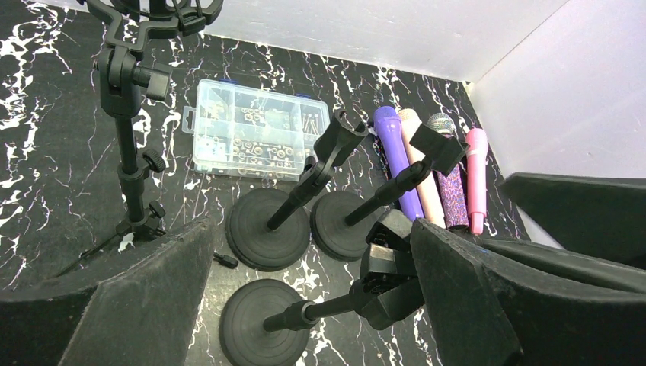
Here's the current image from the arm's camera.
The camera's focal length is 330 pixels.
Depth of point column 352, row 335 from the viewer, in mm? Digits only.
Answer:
437
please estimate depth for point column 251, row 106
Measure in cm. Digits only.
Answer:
51.1
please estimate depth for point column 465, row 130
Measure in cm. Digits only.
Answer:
73.8
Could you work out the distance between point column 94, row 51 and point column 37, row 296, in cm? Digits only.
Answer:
53.1
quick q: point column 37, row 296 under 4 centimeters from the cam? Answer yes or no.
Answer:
no
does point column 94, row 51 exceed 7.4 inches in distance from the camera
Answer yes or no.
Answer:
yes
